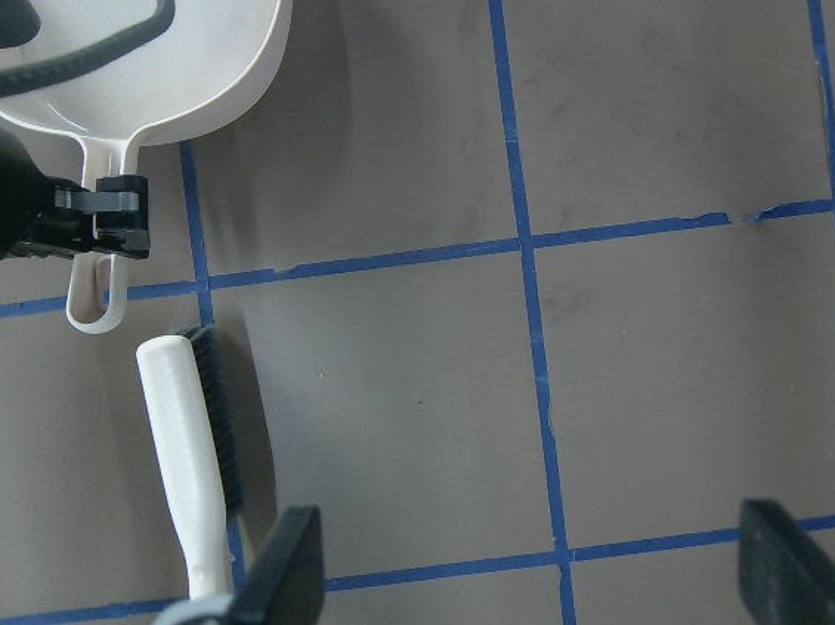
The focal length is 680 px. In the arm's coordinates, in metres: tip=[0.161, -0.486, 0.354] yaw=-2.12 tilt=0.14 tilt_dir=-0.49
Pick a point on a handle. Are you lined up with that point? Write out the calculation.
Handle: pixel (179, 418)
Going straight down, the gripper lands at: (498, 368)
Offset right in the picture ~ -0.216 m
Offset up in the picture ~ -0.026 m
Picture right, in the arm's axes = (cos(yaw), sin(yaw)) = (cos(-2.12), sin(-2.12)) = (-0.522, -0.853)
Picture up, in the arm's axes = (-sin(yaw), cos(yaw)) = (0.853, -0.522)
Move = offset right * picture right + offset up * picture up = -0.216 * (-0.522, -0.853) + (-0.026) * (0.853, -0.522) = (0.091, 0.198) m
New position = tip + move = (0.161, -0.486) + (0.091, 0.198) = (0.252, -0.288) m
Distance to move = sqrt(0.091**2 + 0.198**2) = 0.218 m
Lined up (within 0.02 m)? 0.218 >= 0.02, so no
